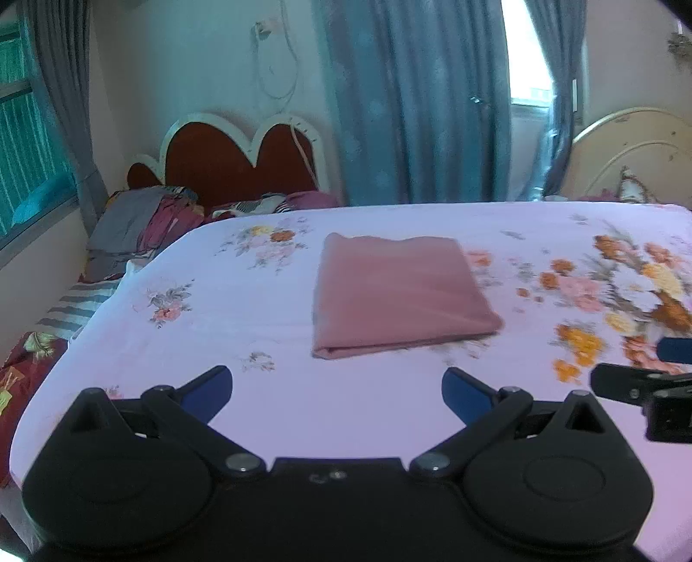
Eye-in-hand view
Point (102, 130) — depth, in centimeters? 153.9 cm
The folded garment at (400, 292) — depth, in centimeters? 46.7 cm
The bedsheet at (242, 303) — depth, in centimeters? 53.1 cm
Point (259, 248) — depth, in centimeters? 69.5 cm
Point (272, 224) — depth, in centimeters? 80.6 cm
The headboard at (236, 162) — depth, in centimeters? 162.6 cm
